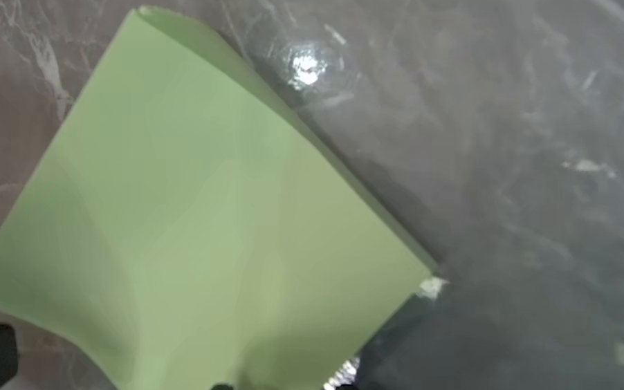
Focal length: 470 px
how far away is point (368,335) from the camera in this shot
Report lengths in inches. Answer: approximately 3.7 in
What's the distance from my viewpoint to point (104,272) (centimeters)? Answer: approximately 10.9 cm
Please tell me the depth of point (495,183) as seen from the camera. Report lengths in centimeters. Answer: approximately 9.2 cm
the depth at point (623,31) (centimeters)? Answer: approximately 8.3 cm
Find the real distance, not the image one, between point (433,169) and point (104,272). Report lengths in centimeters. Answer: approximately 7.8 cm
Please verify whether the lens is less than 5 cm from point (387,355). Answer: no
